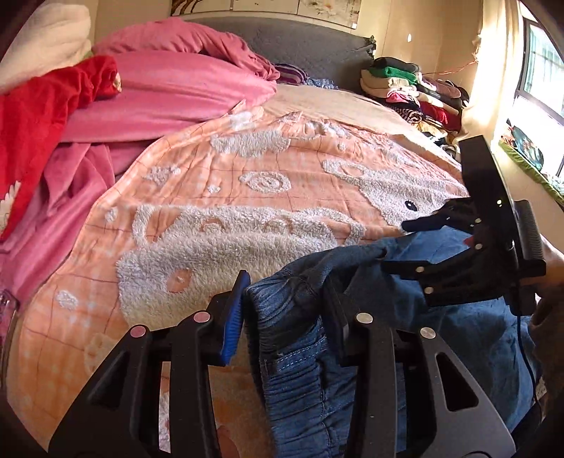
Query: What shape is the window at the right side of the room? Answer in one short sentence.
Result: The window looks rectangular.
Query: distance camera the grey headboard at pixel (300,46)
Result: About 54.2 inches.
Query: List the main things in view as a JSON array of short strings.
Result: ["bed", "patterned bedspread", "pink fabric", "red blanket", "denim garment", "stack of folded clothes", "headboard", "curtain", "window", "black gripper"]
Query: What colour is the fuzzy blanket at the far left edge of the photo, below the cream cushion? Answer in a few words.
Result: Bright red
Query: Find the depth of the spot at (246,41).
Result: It's about 51.9 inches away.
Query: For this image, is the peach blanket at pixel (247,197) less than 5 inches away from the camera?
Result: no
